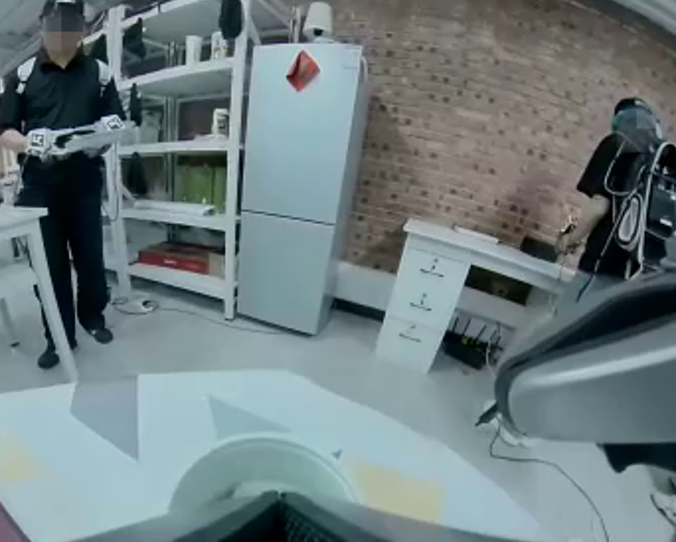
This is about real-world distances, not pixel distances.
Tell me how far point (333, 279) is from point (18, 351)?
1.93 meters

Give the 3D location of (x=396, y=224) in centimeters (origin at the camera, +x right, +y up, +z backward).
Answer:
(38.4, 30.9, -203.7)

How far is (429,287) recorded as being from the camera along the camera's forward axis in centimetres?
155.3

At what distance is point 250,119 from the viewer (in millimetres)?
1436

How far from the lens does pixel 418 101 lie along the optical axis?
1808 millimetres

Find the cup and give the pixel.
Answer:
[261, 467]

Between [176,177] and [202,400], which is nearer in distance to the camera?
[202,400]

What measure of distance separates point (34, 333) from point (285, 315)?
1.56 m

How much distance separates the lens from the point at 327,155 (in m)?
1.42

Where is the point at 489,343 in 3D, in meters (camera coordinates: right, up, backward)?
(1.024, -0.439, -1.915)

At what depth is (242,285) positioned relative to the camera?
1.71 metres

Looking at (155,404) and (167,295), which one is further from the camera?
(167,295)

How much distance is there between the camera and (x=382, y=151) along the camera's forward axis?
193.5 cm

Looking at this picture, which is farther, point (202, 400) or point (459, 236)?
point (459, 236)

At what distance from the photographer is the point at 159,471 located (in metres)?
0.14

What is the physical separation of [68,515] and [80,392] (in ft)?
0.39

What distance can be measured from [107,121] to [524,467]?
237.7cm

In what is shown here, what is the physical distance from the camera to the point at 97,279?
1.25 m
